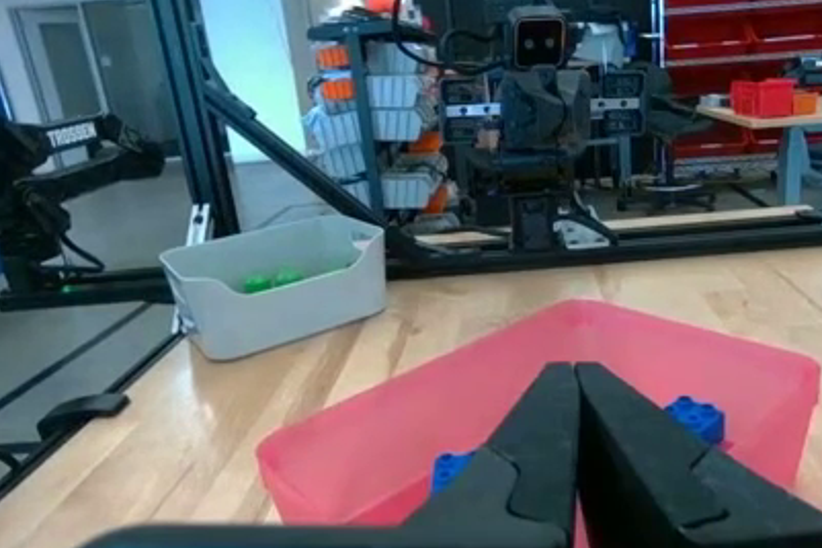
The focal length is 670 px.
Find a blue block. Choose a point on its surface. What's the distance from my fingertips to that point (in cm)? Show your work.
Where the fingertips would meet: pixel (572, 388), depth ≈ 10.9 cm
Blue block: pixel (702, 413), depth ≈ 39.7 cm
Forward = object depth - fingertip depth = 39.7 - 10.9 = 28.8 cm
Right of the fingertips ≈ 10.6 cm
Down from the fingertips ≈ 6.4 cm
Distance = sqrt(forward^2 + right^2 + down^2) = sqrt(28.8^2 + 10.6^2 + 6.4^2) = 31.3 cm
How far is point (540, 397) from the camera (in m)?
0.090
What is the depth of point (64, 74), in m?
4.179
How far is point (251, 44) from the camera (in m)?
4.324
